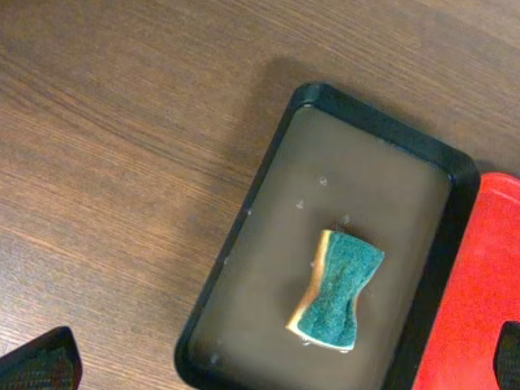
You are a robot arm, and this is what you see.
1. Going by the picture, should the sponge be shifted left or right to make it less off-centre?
Left.
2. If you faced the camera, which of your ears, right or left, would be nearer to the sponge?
Left.
